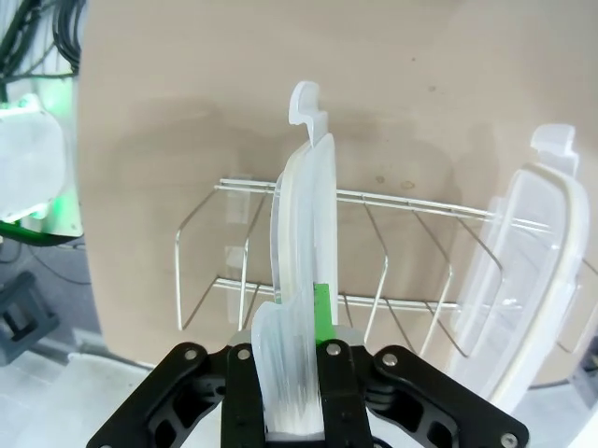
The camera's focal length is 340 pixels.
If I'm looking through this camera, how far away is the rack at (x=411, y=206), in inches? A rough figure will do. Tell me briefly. Somewhere near 10 in.
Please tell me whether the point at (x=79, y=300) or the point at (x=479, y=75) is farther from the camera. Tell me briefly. That would be the point at (x=79, y=300).
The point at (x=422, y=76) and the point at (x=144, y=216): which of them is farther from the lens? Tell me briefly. The point at (x=144, y=216), it's more distant.
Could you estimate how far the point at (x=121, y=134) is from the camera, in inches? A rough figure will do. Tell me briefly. Maybe 10 in.
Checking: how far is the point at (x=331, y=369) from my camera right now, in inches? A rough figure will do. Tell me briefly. It's roughly 4 in from the lens.
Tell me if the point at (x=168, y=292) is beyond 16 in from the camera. nope
